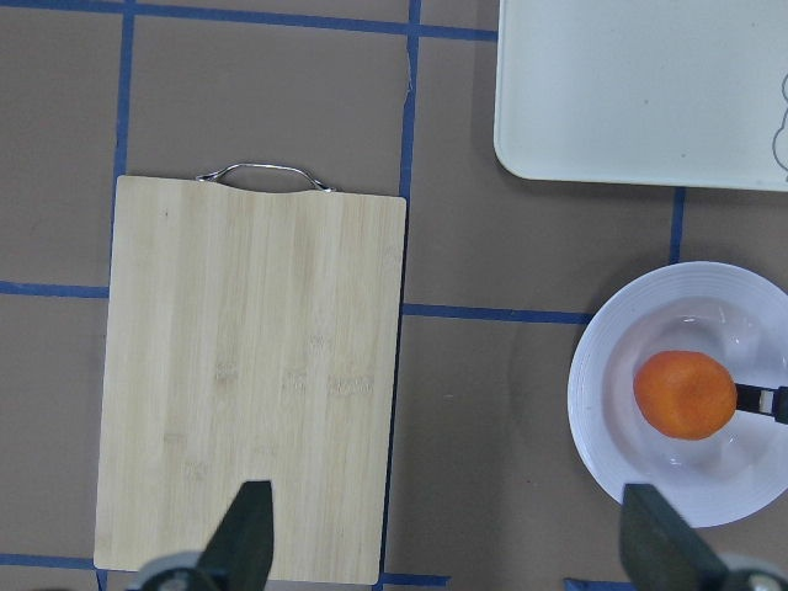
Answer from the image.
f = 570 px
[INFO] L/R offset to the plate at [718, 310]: 26.4 centimetres right
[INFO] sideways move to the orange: 21.1 centimetres right
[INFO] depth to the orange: 44.2 centimetres
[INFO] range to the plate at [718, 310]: 49.1 centimetres
